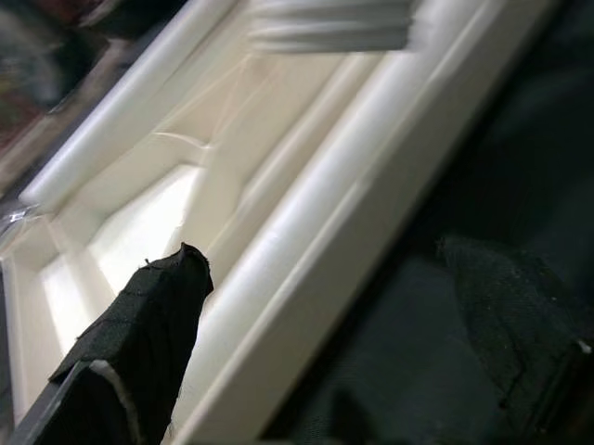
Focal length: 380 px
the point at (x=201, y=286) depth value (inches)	3.8
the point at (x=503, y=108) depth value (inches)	7.1
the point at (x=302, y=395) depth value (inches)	6.2
